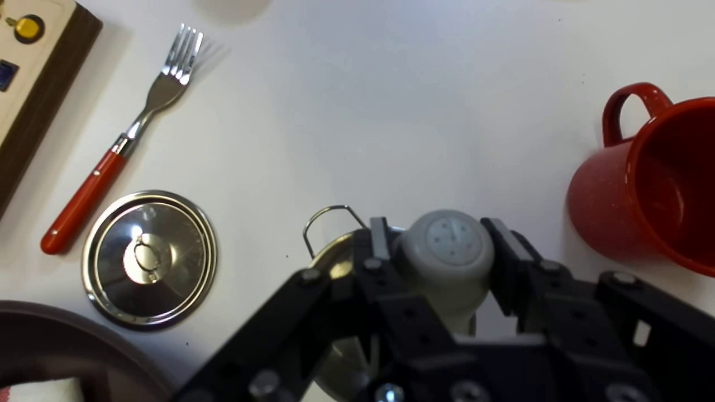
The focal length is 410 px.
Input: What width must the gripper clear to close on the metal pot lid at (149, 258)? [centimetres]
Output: 9.4 cm
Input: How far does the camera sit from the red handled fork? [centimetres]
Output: 30.4 cm
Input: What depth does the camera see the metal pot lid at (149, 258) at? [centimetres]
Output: 28.7 cm
